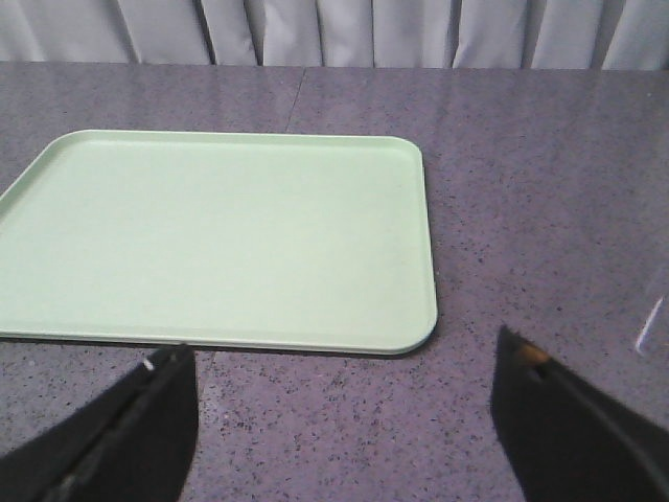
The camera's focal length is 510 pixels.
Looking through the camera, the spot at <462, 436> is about 11.7 inches away.
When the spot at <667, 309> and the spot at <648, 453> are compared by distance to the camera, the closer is the spot at <648, 453>.
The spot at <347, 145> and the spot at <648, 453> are 18.8 inches apart.
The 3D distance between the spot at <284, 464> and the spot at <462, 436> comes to 4.0 inches.
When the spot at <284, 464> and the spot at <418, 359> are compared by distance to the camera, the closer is the spot at <284, 464>.
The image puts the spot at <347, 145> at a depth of 20.8 inches.
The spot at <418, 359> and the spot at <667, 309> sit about 7.2 inches from each other.
